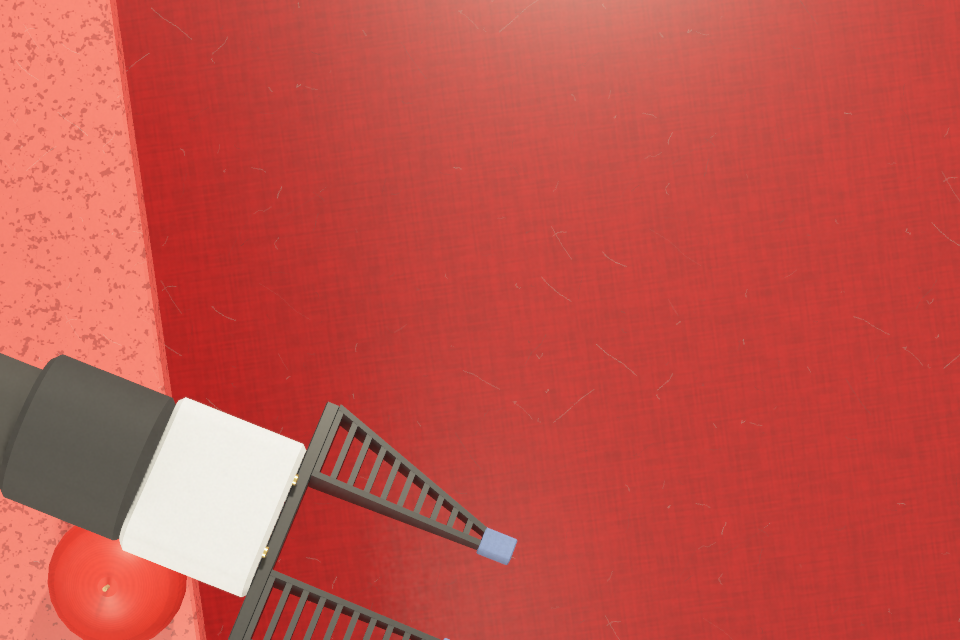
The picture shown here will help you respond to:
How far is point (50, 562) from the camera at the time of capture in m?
1.331

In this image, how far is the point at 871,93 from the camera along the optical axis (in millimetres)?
2066

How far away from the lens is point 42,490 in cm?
99.3

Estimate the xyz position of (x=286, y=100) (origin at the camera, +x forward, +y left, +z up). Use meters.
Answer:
(2.066, 0.167, 0.189)

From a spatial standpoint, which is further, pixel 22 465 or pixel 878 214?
pixel 878 214

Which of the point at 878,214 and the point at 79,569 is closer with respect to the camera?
the point at 79,569

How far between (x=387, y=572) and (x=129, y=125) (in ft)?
2.551

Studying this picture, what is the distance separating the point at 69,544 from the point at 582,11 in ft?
2.953

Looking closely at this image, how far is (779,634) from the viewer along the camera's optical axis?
6.805ft

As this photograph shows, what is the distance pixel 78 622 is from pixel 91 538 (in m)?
0.047

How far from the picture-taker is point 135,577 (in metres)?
1.306

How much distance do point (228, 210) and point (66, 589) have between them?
796 mm

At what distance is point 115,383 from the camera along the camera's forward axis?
39.62 inches

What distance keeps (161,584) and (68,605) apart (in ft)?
0.170

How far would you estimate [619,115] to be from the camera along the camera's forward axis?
2.066m

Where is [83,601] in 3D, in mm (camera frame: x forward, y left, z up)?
(1306, 216, -154)

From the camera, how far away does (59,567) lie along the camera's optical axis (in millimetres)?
1315

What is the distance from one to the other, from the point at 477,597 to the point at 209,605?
232mm

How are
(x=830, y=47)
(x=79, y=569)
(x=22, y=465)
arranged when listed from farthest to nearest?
(x=830, y=47) > (x=79, y=569) > (x=22, y=465)

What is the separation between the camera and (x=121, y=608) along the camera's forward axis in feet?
4.283

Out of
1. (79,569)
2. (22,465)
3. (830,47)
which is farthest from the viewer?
(830,47)

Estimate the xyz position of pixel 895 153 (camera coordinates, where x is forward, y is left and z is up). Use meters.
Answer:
(2.067, -0.359, 0.144)
